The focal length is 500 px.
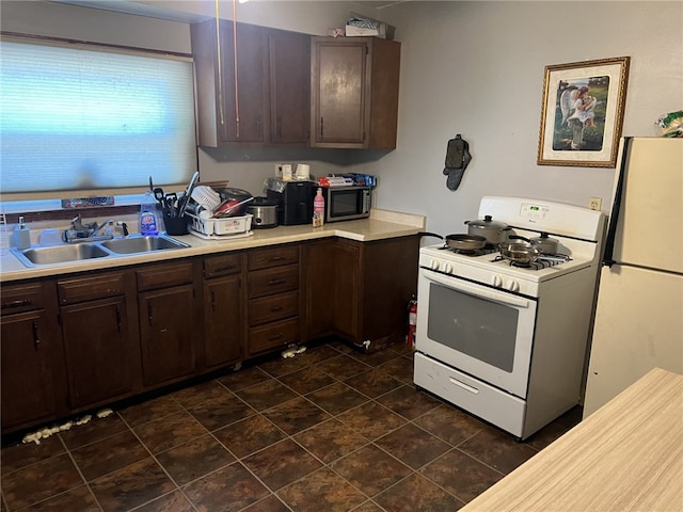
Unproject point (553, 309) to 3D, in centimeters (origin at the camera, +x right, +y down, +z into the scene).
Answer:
(106, 27, 251)

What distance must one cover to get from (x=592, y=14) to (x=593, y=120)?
56cm

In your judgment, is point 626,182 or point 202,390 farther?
point 202,390

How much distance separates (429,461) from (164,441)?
1.33 m

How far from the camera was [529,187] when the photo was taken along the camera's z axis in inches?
123

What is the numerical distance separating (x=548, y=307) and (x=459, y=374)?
639 mm

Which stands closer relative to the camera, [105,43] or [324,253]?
[105,43]

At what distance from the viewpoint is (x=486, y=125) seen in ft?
10.9

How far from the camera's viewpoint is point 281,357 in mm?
3527

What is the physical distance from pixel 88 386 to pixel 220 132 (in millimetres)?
1739

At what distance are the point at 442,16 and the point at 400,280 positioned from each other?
6.14ft

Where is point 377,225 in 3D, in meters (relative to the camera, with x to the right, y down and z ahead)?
(0.27, -0.23, 3.81)

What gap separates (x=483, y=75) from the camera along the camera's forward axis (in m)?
3.28

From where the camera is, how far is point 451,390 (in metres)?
2.87

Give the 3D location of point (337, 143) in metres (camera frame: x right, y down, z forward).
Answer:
(-0.03, -0.85, 3.77)

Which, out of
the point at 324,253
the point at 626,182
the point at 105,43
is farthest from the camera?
the point at 324,253

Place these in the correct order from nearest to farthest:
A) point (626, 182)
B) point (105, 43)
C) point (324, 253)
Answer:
point (626, 182) < point (105, 43) < point (324, 253)

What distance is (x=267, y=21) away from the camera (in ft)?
11.1

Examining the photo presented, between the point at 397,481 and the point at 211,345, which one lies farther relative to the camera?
the point at 211,345

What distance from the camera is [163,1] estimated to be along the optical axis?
2912 mm

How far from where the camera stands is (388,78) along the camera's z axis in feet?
12.3

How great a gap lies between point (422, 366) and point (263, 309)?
1099 millimetres

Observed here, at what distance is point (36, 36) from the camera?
2734mm
